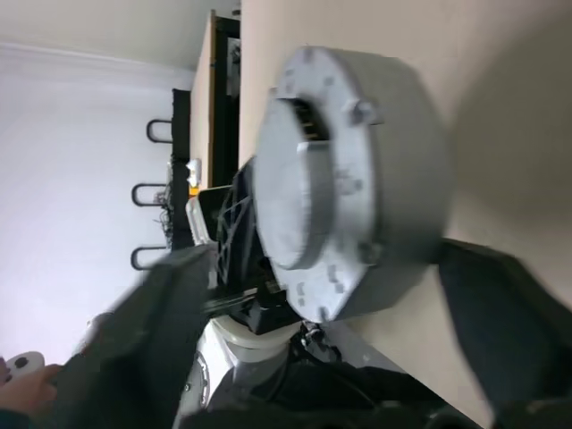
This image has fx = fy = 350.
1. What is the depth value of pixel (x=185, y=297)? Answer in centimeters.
About 8.3 cm.
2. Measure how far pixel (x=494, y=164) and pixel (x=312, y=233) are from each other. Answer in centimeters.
Best guess: 10.1 cm.
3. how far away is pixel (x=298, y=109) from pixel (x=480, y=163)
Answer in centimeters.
Roughly 10.0 cm.
